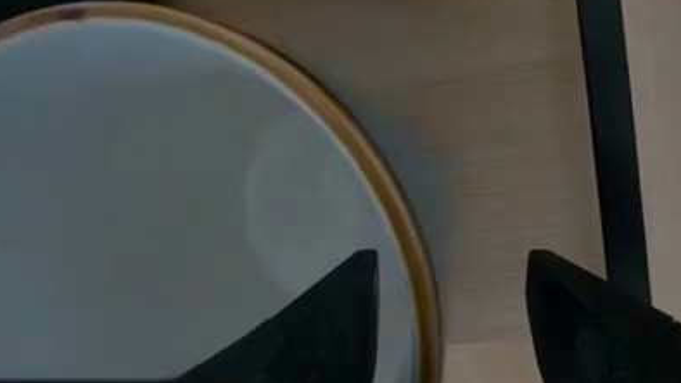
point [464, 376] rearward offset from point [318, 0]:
0.16 metres
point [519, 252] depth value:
0.18 metres
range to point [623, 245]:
0.14 metres
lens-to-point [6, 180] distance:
0.13 metres
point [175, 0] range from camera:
0.20 metres
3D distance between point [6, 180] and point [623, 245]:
0.15 metres
